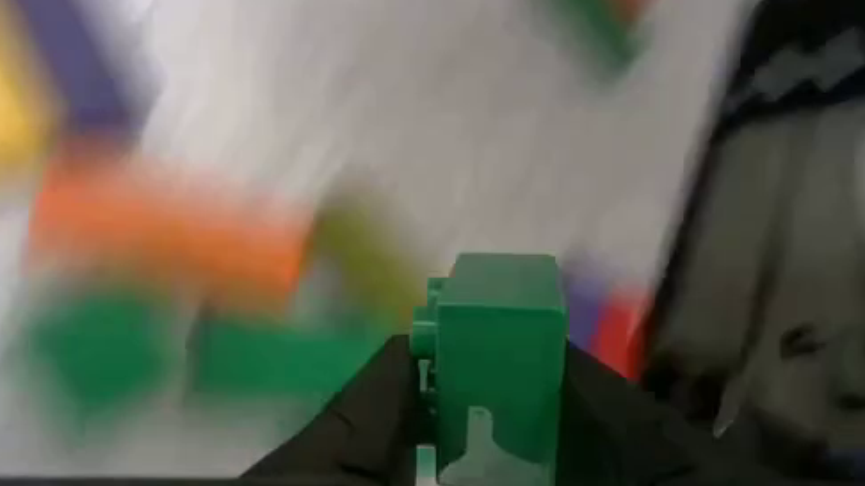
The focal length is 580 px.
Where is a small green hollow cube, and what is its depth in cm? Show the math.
Location: (492, 321)
Endpoints: (434, 365), (561, 377)
Span in the image = √((561 - 434)² + (377 - 365)²) = 128 px
True span ≈ 1.9 cm
Distance from the camera = focal length × true span / span in the image = 580 × 1.9 / 128 = 8.6 cm
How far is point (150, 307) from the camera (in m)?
0.168
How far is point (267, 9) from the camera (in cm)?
19.2
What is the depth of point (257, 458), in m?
0.186
